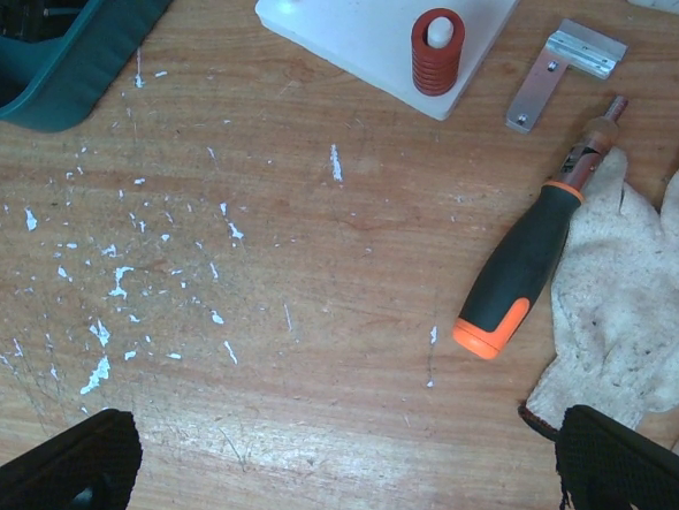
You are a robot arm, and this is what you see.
Gripper-view vertical move to the smaller red spring: up
finger alignment to the white base plate @ (361, 35) (centimetres; count right and down as positive): [0.6, -8.2]
gap fingertips the white glove @ (635, 276) (centimetres): 26.4
sideways offset of the smaller red spring from fingertips (centimetres; use signs: + is right): 4.8
the white base plate @ (361, 35) z distance from camera (centimetres): 30.8
the screwdriver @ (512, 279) L/R of the fingertips: right
forward reach from the fingertips to the screwdriver (centimetres): 17.1
